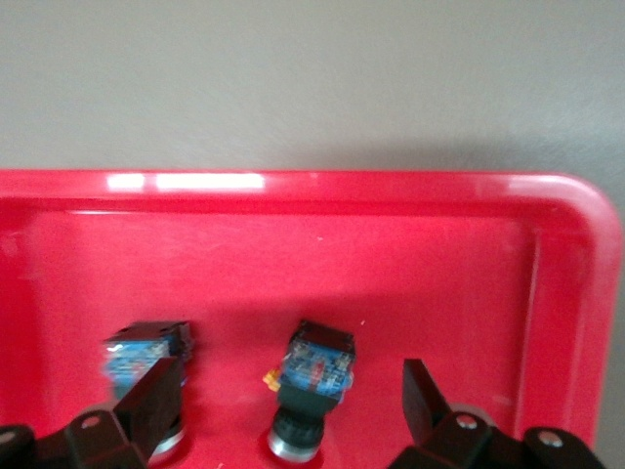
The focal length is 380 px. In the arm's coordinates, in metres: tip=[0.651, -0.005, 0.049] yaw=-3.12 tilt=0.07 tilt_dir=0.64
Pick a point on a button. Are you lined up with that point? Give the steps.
Button: pixel (314, 366)
Where the gripper would land: (297, 357)
Offset right in the image ~ 0.009 m
Offset up in the image ~ -0.005 m
Image right, in the arm's axes = (cos(yaw), sin(yaw)) = (cos(-3.12), sin(-3.12)) = (-1.000, -0.022)
Image up, in the arm's axes = (-sin(yaw), cos(yaw)) = (0.022, -1.000)
Move = offset right * image right + offset up * image up = 0.009 * (-1.000, -0.022) + (-0.005) * (0.022, -1.000) = (-0.009, 0.005) m
Goal = tip + move = (0.651, -0.005) + (-0.009, 0.005) = (0.642, 0.000) m
Distance to move = sqrt((-0.009)**2 + 0.005**2) = 0.010 m
Lined up (within 0.02 m)? 0.010 < 0.02, so yes
